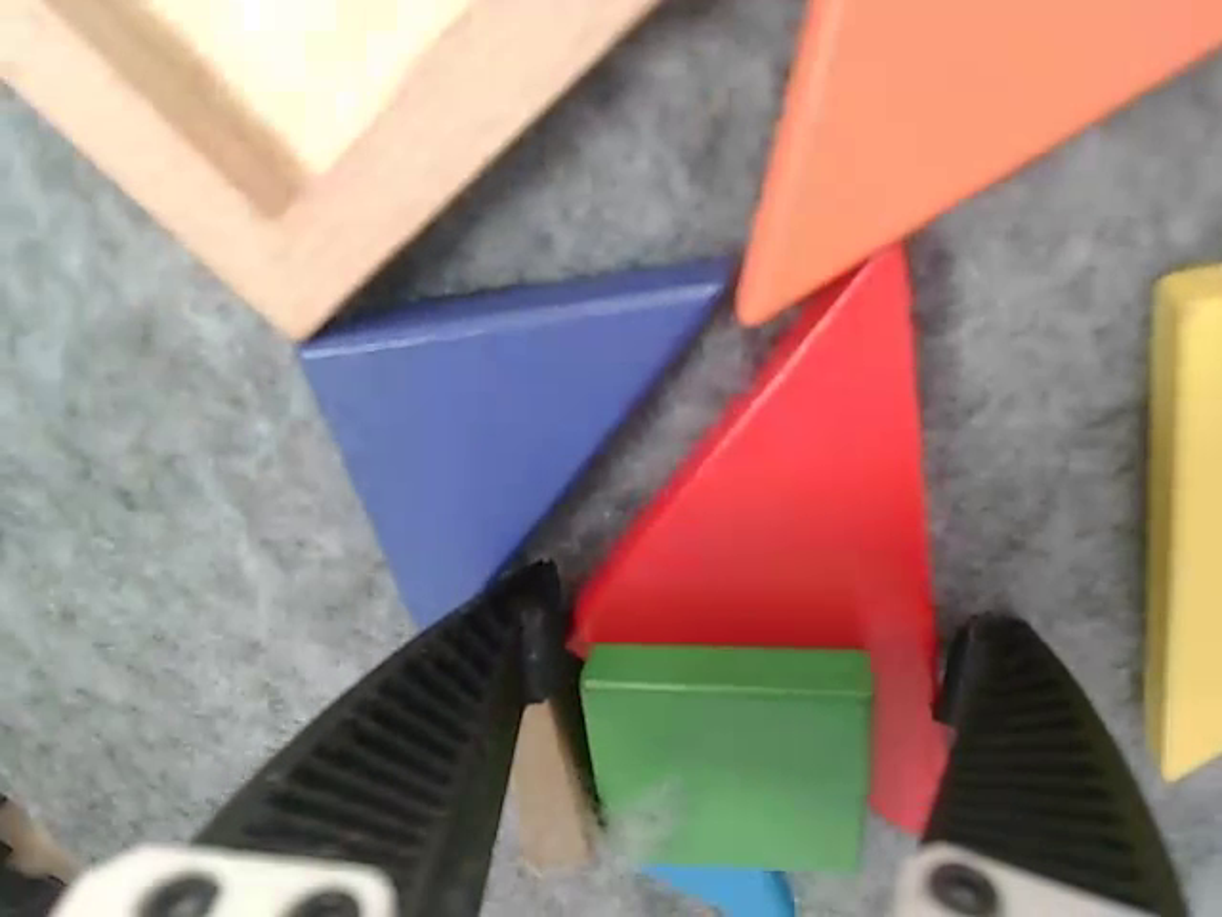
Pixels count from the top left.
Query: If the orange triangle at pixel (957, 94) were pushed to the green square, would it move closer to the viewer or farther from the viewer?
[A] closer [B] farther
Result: B
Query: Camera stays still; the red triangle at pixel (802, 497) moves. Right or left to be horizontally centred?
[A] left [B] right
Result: A
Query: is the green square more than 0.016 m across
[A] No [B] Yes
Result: B
